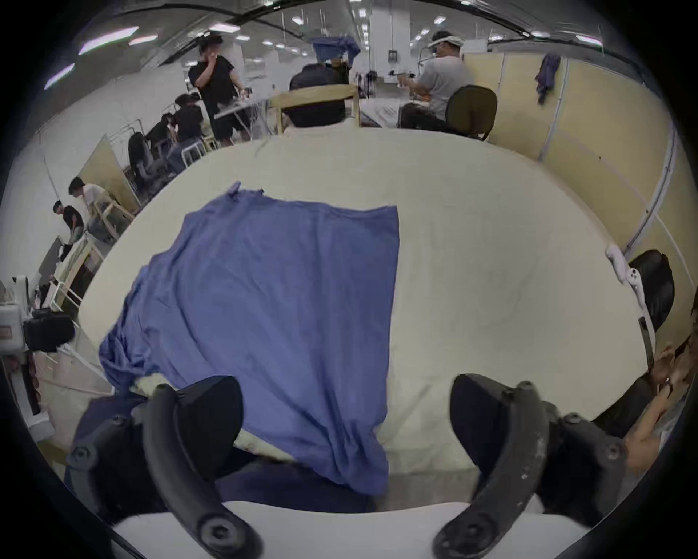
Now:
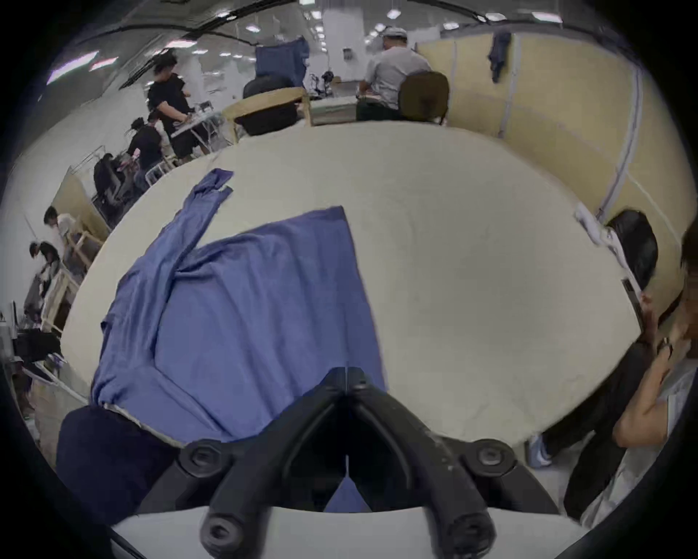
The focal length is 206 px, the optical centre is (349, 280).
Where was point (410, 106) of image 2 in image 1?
[458, 119]
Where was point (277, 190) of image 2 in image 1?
[335, 190]
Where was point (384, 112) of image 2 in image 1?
[431, 121]
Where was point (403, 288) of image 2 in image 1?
[456, 306]
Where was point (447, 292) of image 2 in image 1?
[492, 315]
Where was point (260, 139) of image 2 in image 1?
[308, 133]
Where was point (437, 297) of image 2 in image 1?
[483, 318]
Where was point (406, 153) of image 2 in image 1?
[456, 170]
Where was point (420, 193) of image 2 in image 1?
[471, 215]
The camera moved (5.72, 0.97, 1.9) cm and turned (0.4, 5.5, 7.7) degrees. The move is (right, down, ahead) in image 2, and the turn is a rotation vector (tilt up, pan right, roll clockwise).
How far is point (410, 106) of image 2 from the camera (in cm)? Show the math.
Match in image 1: (458, 119)
Lens distortion: too large to triangulate
Depth: about 100.5 cm
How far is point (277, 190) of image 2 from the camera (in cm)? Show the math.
Match in image 1: (335, 190)
Lens distortion: too large to triangulate
Depth: about 40.9 cm
